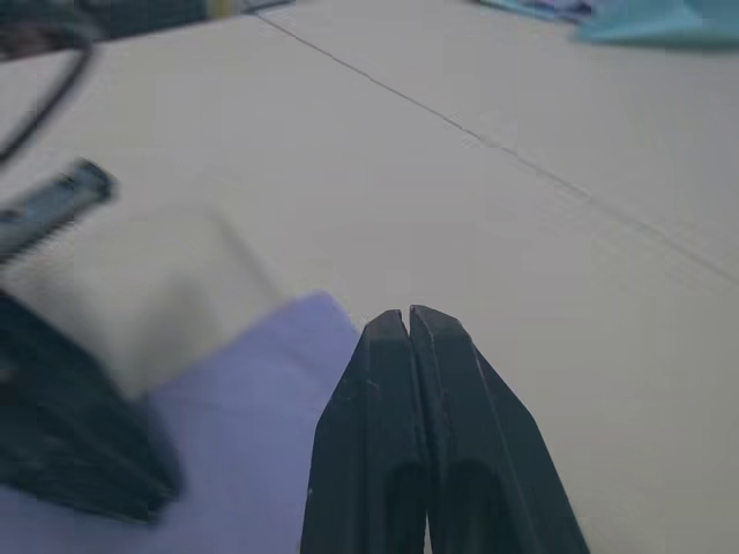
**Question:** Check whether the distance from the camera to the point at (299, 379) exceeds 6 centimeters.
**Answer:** Yes

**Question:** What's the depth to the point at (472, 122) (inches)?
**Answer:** 12.1 inches

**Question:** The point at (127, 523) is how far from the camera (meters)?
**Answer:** 0.110 meters

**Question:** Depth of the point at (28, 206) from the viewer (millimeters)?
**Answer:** 125 millimeters

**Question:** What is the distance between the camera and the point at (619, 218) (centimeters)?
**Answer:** 22.7 centimeters

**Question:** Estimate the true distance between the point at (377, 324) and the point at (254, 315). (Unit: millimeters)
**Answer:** 99 millimeters

